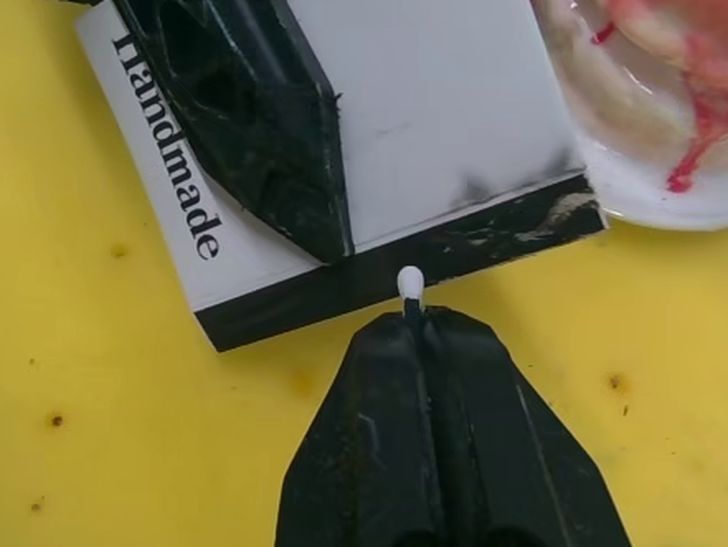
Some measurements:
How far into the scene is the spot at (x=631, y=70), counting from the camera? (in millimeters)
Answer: Around 158 millimeters
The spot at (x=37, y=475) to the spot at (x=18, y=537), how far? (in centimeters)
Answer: Around 1.2 centimeters
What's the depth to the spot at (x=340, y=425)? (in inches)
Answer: Around 2.8 inches
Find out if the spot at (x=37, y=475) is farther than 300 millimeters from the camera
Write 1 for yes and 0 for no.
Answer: 0
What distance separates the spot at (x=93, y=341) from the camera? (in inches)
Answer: Around 5.5 inches
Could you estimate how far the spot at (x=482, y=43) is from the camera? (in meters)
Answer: Around 0.103 meters
